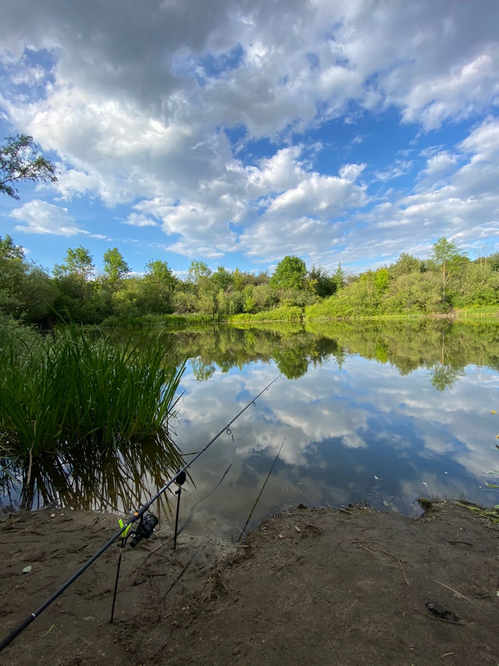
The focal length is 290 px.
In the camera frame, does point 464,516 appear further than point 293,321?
No

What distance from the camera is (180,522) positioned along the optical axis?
2.36m

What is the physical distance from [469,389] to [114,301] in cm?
3182

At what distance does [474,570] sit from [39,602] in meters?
2.27

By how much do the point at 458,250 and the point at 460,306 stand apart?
6.30m

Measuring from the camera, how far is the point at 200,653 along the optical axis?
1205mm

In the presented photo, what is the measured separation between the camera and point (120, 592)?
60.9 inches

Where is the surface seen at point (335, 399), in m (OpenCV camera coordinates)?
(1.66, 1.29, 5.66)

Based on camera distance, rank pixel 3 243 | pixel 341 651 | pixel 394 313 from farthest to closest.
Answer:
pixel 394 313, pixel 3 243, pixel 341 651

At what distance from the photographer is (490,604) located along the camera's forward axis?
1351 mm

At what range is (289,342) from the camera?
1502cm

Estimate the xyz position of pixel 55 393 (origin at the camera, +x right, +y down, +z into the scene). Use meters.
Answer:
(-1.99, 0.62, 3.00)

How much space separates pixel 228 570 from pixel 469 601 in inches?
48.3

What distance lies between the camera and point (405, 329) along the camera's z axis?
59.3 ft

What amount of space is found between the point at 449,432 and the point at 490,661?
11.4ft

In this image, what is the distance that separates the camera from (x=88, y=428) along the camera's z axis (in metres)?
3.53

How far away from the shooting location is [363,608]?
1.36m

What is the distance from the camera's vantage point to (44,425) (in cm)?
313

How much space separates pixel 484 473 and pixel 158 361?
12.8ft

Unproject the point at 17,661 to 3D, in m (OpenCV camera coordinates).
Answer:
(-0.91, 1.28, 1.14)

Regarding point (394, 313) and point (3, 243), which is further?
point (394, 313)

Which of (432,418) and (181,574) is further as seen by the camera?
(432,418)

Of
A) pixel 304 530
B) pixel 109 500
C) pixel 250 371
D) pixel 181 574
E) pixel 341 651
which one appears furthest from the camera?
pixel 250 371
